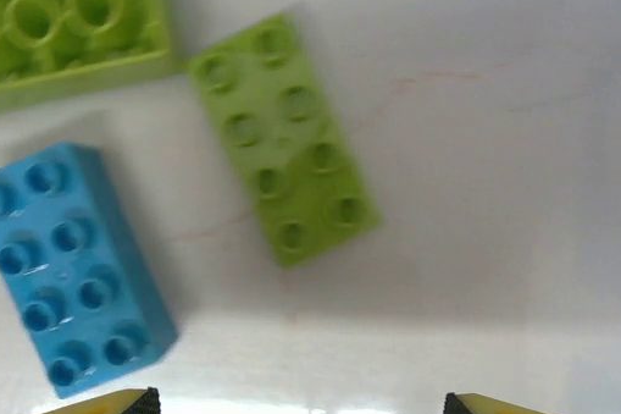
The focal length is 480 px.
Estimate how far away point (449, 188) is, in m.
0.140
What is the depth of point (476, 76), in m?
0.136
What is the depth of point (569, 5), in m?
0.134
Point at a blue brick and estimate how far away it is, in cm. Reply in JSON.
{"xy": [68, 266], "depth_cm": 12.5}
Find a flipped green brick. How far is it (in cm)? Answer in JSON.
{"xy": [37, 27], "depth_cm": 12.1}
